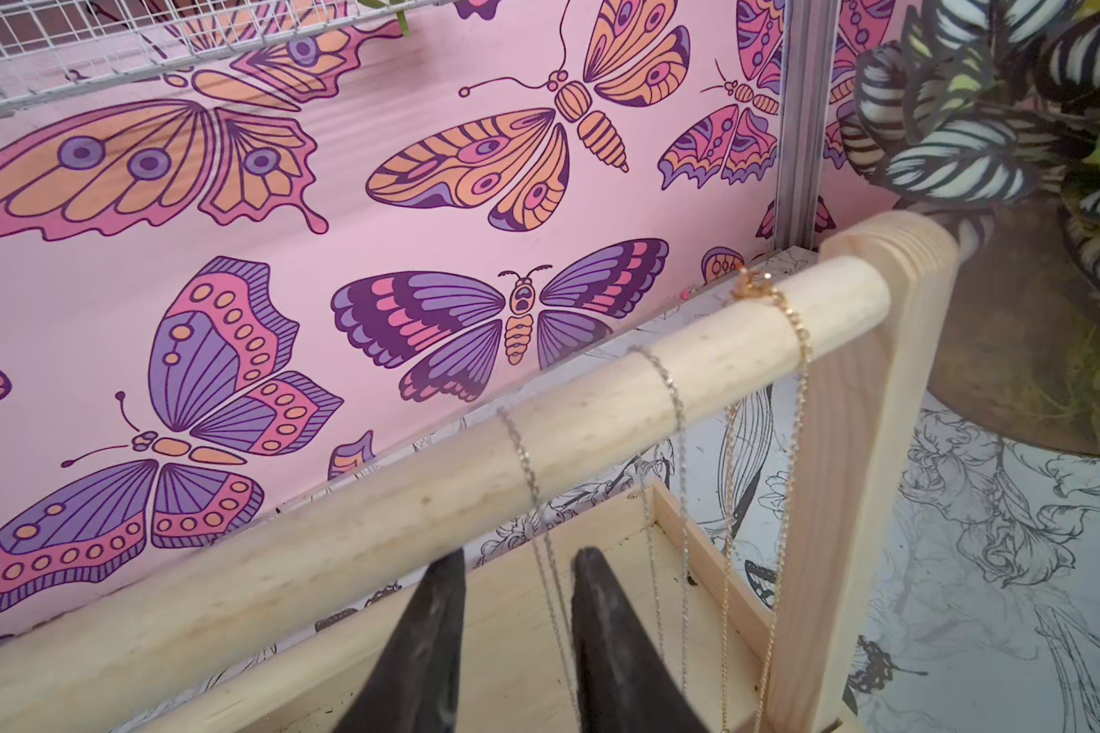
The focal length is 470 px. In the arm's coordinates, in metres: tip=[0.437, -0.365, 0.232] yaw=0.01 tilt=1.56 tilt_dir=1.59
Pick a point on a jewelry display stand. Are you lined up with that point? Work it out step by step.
Jewelry display stand: pixel (77, 676)
Going straight down, the gripper lands at: (521, 571)
Error right in the picture ≈ -0.059 m
Error up in the picture ≈ -0.025 m
Picture right, in the arm's axes = (cos(yaw), sin(yaw)) = (cos(0.01), sin(0.01)) = (1.000, 0.010)
Picture up, in the arm's axes = (-sin(yaw), cos(yaw)) = (-0.010, 1.000)
Move = error right × picture right + error up × picture up = -0.059 × (1.000, 0.010) + (-0.025) × (-0.010, 1.000) = (-0.059, -0.026) m
New position = tip + move = (0.437, -0.365) + (-0.059, -0.026) = (0.378, -0.391) m
Length of the move = √((-0.059)² + (-0.026)²) = 0.064 m
Lined up (within 0.02 m)? 0.064 ≥ 0.02, so no
